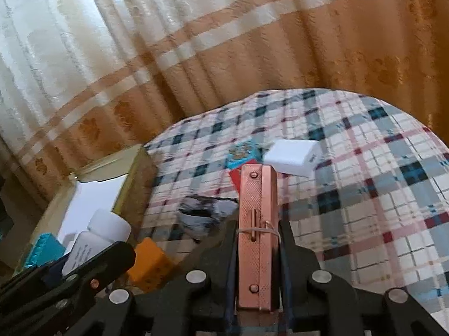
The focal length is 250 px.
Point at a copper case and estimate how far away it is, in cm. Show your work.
Position in the image: (256, 241)
Edge pixels: (237, 237), (278, 238)
Apparent span = sqrt((278 - 237)**2 + (238 - 237)**2) = 41 px
Actual span ~ 1.7 cm
Distance from the camera = focal length * actual span / apparent span = 250 * 1.7 / 41 = 10.4 cm
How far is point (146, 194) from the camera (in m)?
0.344
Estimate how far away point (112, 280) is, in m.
0.121
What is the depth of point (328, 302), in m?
0.066
